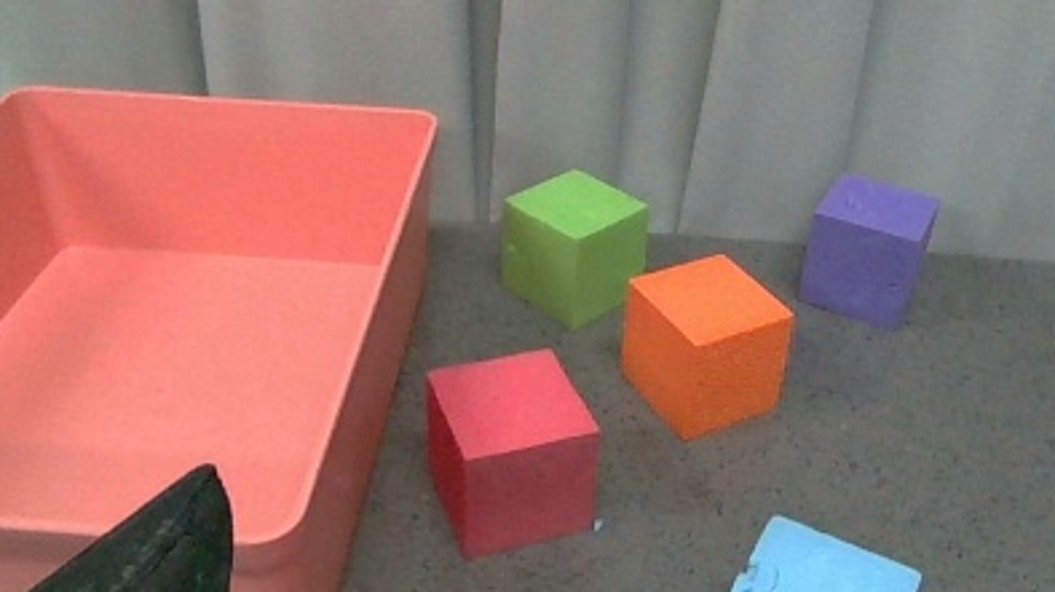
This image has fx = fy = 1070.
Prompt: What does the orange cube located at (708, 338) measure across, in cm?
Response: Around 9.2 centimetres across.

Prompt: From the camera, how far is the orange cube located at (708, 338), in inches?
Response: That's 19.9 inches.

